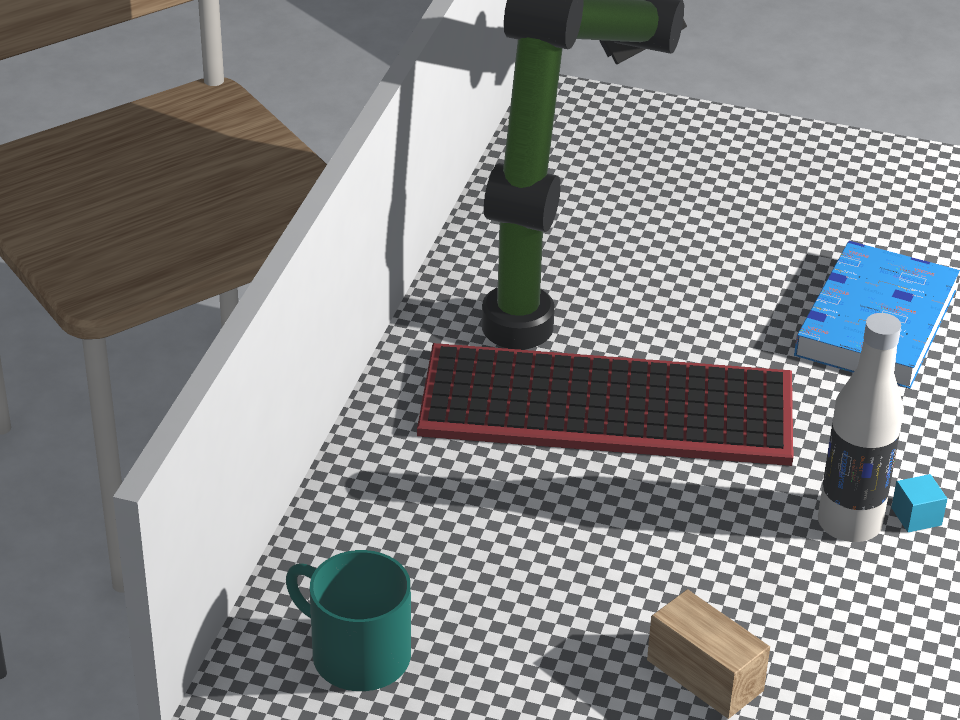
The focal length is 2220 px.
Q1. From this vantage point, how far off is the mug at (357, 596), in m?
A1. 1.92 m

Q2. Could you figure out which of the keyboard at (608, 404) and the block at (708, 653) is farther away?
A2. The keyboard

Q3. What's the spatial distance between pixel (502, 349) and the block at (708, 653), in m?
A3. 0.48 m

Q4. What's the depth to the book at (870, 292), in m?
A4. 2.27 m

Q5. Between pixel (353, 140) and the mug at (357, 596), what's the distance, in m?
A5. 0.43 m

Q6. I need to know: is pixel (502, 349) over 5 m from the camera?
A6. No

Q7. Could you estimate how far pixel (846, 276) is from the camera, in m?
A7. 2.29 m

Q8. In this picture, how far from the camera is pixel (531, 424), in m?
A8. 2.12 m

